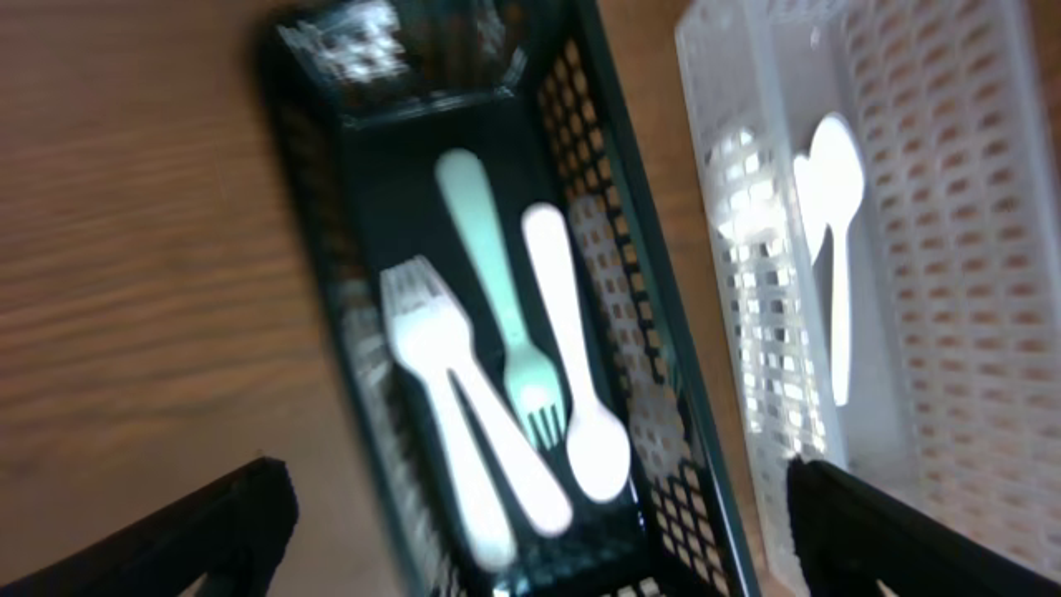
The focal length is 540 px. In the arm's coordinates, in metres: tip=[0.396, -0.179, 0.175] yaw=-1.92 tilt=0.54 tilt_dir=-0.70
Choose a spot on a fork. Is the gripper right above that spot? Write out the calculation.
Fork: at (418, 339)
Where the gripper would land: (460, 383)
Gap right in the image ≈ -0.021 m
Gap up in the image ≈ 0.022 m
Image right, in the arm's axes = (cos(yaw), sin(yaw)) = (cos(-1.92), sin(-1.92)) = (-0.342, -0.940)
Image up, in the arm's axes = (-sin(yaw), cos(yaw)) = (0.940, -0.342)
Move = gap right * image right + gap up * image up = -0.021 * (-0.342, -0.940) + 0.022 * (0.940, -0.342) = (0.028, 0.012) m
Target = tip + move = (0.396, -0.179) + (0.028, 0.012) = (0.424, -0.167) m
Length of the move = sqrt(0.028^2 + 0.012^2) = 0.030 m
Lined up (within 0.02 m)? 0.030 >= 0.02, so no
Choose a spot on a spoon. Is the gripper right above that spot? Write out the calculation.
Spoon: at (599, 441)
Where the gripper would land: (460, 383)
Gap right in the image ≈ 0.072 m
Gap up in the image ≈ -0.031 m
Image right, in the arm's axes = (cos(yaw), sin(yaw)) = (cos(-1.92), sin(-1.92)) = (-0.342, -0.940)
Image up, in the arm's axes = (-sin(yaw), cos(yaw)) = (0.940, -0.342)
Move = gap right * image right + gap up * image up = 0.072 * (-0.342, -0.940) + (-0.031) * (0.940, -0.342) = (-0.054, -0.057) m
Target = tip + move = (0.396, -0.179) + (-0.054, -0.057) = (0.342, -0.236) m
Length of the move = sqrt((-0.054)^2 + (-0.057)^2) = 0.079 m
Lined up (within 0.02 m)? 0.079 >= 0.02, so no
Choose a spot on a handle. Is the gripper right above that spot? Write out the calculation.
Handle: at (461, 181)
Where the gripper would land: (460, 383)
Gap right in the image ≈ -0.001 m
Gap up in the image ≈ 0.102 m
Image right, in the arm's axes = (cos(yaw), sin(yaw)) = (cos(-1.92), sin(-1.92)) = (-0.342, -0.940)
Image up, in the arm's axes = (-sin(yaw), cos(yaw)) = (0.940, -0.342)
Move = gap right * image right + gap up * image up = -0.001 * (-0.342, -0.940) + 0.102 * (0.940, -0.342) = (0.096, -0.034) m
Target = tip + move = (0.396, -0.179) + (0.096, -0.034) = (0.492, -0.213) m
Length of the move = sqrt(0.096^2 + (-0.034)^2) = 0.102 m
Lined up (within 0.02 m)? 0.102 >= 0.02, so no
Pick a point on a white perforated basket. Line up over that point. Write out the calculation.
White perforated basket: at (915, 65)
Where the gripper would land: (460, 383)
Gap right in the image ≈ 0.244 m
Gap up in the image ≈ 0.173 m
Image right, in the arm's axes = (cos(yaw), sin(yaw)) = (cos(-1.92), sin(-1.92)) = (-0.342, -0.940)
Image up, in the arm's axes = (-sin(yaw), cos(yaw)) = (0.940, -0.342)
Move = gap right * image right + gap up * image up = 0.244 * (-0.342, -0.940) + 0.173 * (0.940, -0.342) = (0.079, -0.289) m
Target = tip + move = (0.396, -0.179) + (0.079, -0.289) = (0.475, -0.468) m
Length of the move = sqrt(0.079^2 + (-0.289)^2) = 0.300 m
Lined up before moving (within 0.02 m)? 0.300 >= 0.02, so no
